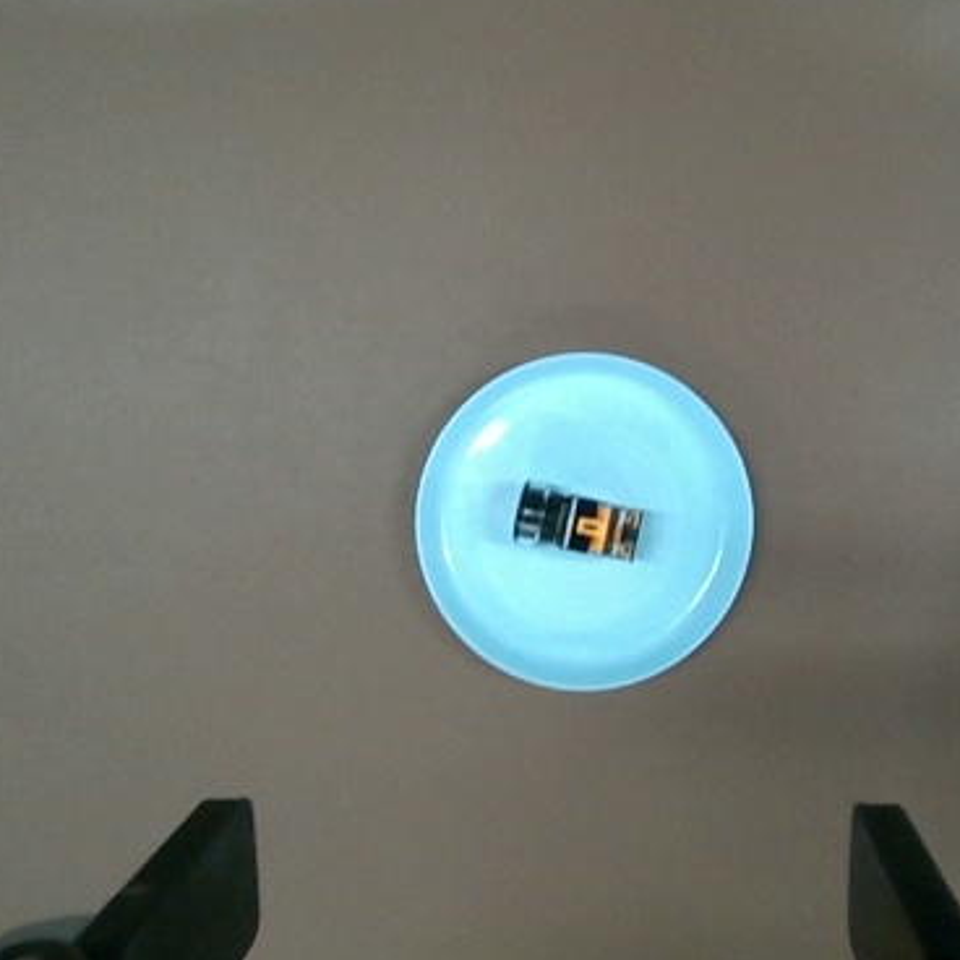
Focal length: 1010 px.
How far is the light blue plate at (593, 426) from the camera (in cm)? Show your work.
Actual size: about 18.7 cm
Edges: (465, 642), (702, 404)
Size in the image = sqrt((702 - 465)^2 + (642 - 404)^2) = 336 px
Depth = focal length * actual size / size in the image = 1010 * 18.7 / 336 = 56.2 cm
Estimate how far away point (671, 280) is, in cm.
57.8
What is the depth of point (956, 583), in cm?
58.8
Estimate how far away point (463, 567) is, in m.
0.569
